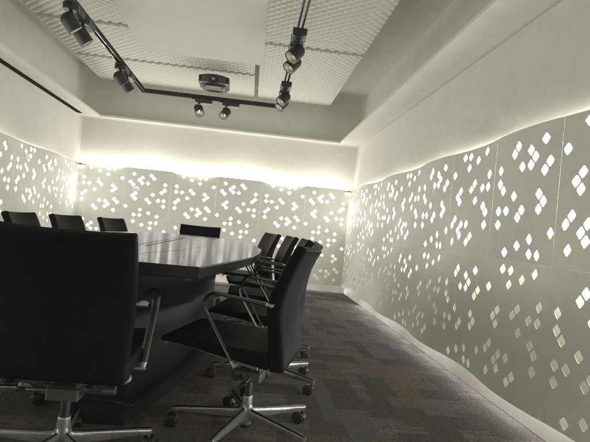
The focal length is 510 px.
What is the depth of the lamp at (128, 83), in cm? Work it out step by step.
Opposite edges: (122, 71), (128, 92)
Real span ≈ 19.7 cm
Apparent span = √((128 − 122)² + (92 − 71)²) = 22 px
Distance = focal length × real span ÷ apparent span = 510 × 19.7 ÷ 22 = 456.7 cm
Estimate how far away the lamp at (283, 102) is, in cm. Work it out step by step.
Opposite edges: (286, 91), (279, 111)
Real span ≈ 19.3 cm
Apparent span = √((286 − 279)² + (111 − 91)²) = 21 px
Distance = focal length × real span ÷ apparent span = 510 × 19.3 ÷ 21 = 468.7 cm
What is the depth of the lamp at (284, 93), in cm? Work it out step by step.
Opposite edges: (289, 81), (281, 106)
Real span ≈ 23.3 cm
Apparent span = √((289 − 281)² + (106 − 81)²) = 26 px
Distance = focal length × real span ÷ apparent span = 510 × 23.3 ÷ 26 = 457.0 cm
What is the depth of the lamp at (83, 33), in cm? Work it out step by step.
Opposite edges: (77, 19), (89, 44)
Real span ≈ 18.0 cm
Apparent span = √((89 − 77)² + (44 − 19)²) = 28 px
Distance = focal length × real span ÷ apparent span = 510 × 18.0 ÷ 28 = 327.9 cm
